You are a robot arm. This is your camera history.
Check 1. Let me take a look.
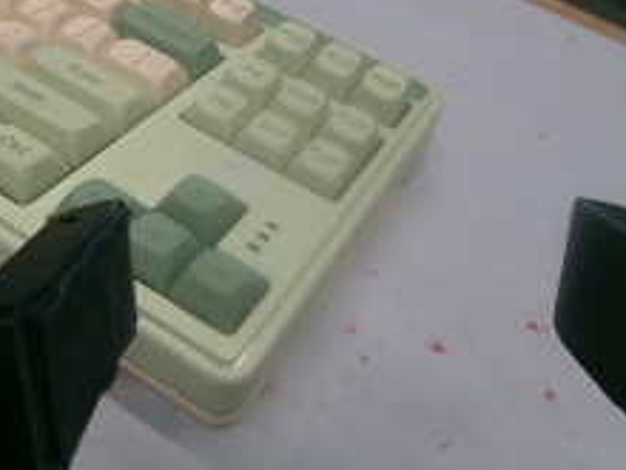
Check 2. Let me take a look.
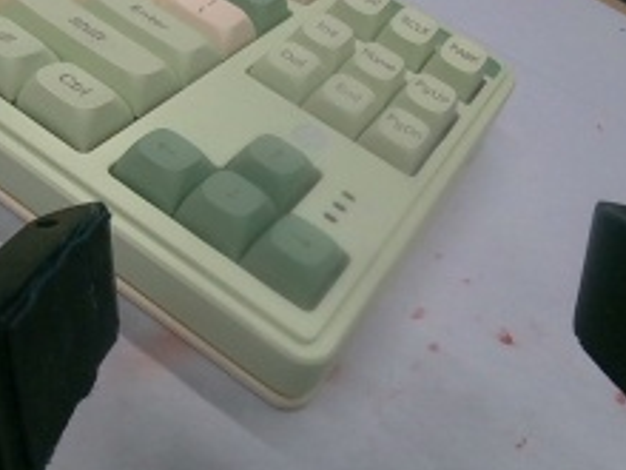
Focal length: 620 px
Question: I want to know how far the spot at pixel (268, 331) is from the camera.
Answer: around 5.2 in

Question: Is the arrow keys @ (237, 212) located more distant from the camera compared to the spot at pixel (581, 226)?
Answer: nope

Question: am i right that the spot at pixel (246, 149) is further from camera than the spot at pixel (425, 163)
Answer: nope

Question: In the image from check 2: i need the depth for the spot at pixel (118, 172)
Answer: around 5.6 in

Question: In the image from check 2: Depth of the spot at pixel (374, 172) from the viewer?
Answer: around 6.7 in

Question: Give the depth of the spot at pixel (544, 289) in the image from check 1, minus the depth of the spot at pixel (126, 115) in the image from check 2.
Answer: 2.8 in

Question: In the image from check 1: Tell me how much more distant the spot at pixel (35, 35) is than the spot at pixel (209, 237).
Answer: around 1.3 in

